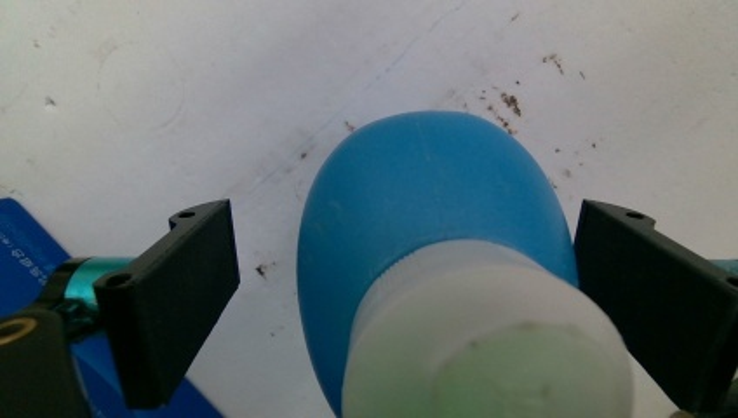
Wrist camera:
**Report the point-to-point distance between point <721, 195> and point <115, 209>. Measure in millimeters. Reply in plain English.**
The distance separating point <721, 195> and point <115, 209> is roughly 366 mm.

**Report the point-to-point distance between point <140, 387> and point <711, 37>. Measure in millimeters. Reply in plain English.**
The distance separating point <140, 387> and point <711, 37> is roughly 304 mm.

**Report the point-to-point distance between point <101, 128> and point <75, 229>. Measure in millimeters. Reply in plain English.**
The distance separating point <101, 128> and point <75, 229> is roughly 64 mm.

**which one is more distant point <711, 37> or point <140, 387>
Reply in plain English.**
Given point <711, 37> and point <140, 387>, the farther one from the lens is point <711, 37>.

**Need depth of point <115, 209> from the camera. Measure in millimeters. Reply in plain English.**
The z-distance from the camera to point <115, 209> is 227 mm.

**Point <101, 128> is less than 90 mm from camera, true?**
Nope.

